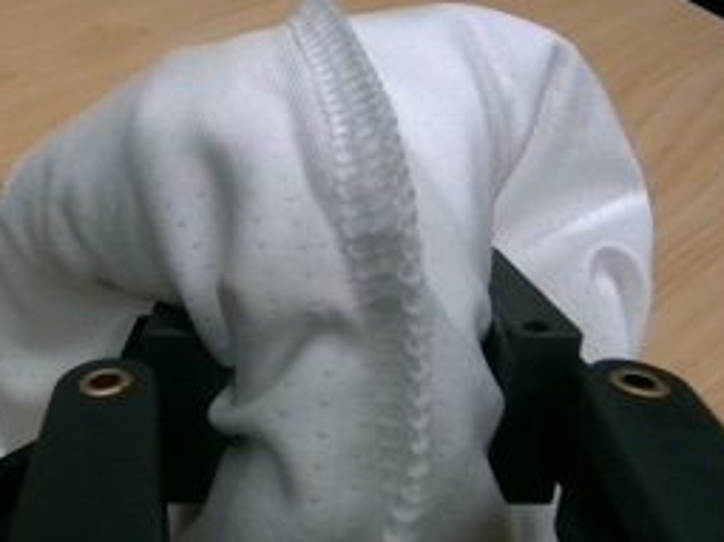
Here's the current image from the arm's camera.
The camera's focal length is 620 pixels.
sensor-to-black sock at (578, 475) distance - can't see any black sock
the surface at (140, 421) range from camera - 6 centimetres
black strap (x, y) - not in the image
the surface at (129, 273) z distance from camera - 8 centimetres
